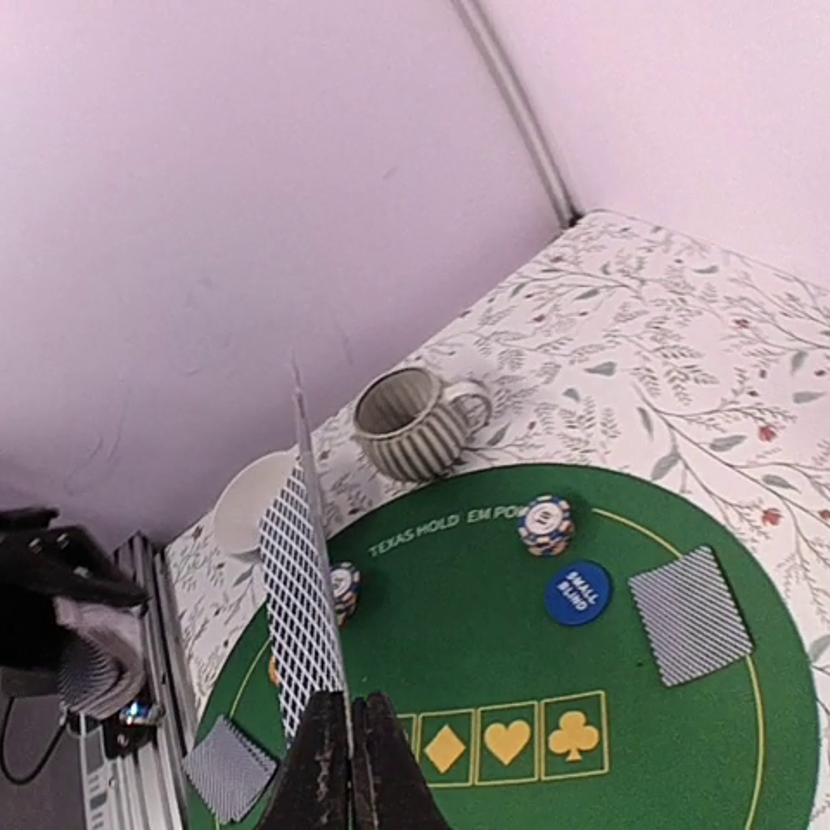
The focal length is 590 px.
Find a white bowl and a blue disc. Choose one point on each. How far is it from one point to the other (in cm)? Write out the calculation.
White bowl: pixel (253, 491), depth ≈ 59.5 cm
Blue disc: pixel (578, 592), depth ≈ 38.0 cm
Difference in the image plane ≈ 26.1 cm
Depth difference = 59.5 − 38.0 = 21.5 cm
Straight-line distance = √(difference in the image plane² + depth difference²) = √(26.1² + 21.5²) = 33.8 cm
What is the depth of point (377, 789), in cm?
6.3
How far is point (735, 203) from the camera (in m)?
0.46
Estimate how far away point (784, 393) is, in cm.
37.9
